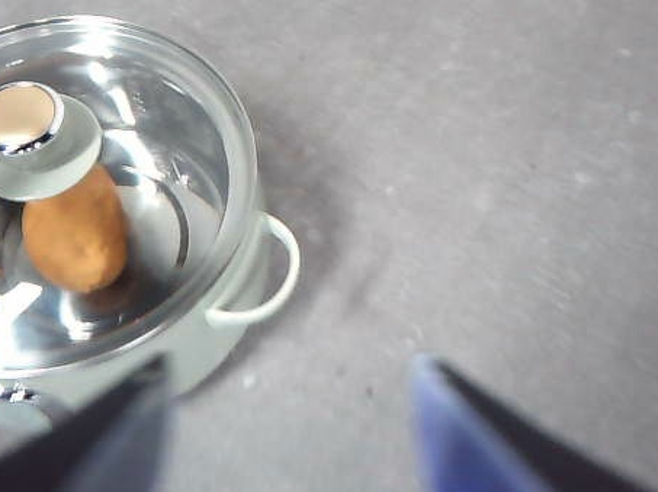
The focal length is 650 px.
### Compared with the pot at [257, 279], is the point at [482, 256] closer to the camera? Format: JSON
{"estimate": false}

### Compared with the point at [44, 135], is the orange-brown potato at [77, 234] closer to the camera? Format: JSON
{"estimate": false}

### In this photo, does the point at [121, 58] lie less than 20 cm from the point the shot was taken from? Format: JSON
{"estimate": false}

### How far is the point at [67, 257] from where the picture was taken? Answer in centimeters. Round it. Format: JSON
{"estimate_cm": 40}

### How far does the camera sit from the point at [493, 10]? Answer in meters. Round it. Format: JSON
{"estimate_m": 0.63}

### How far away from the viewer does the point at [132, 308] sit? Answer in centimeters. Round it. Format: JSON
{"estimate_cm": 46}

